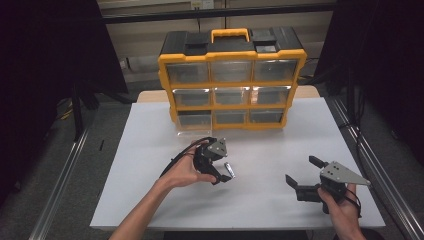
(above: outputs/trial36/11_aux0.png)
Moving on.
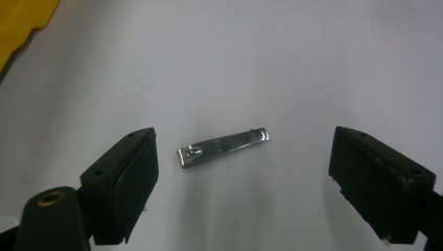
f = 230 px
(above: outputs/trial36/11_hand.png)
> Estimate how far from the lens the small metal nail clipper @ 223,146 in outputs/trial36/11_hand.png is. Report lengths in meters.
About 0.142 metres
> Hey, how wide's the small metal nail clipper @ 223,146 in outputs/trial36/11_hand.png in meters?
About 0.011 metres
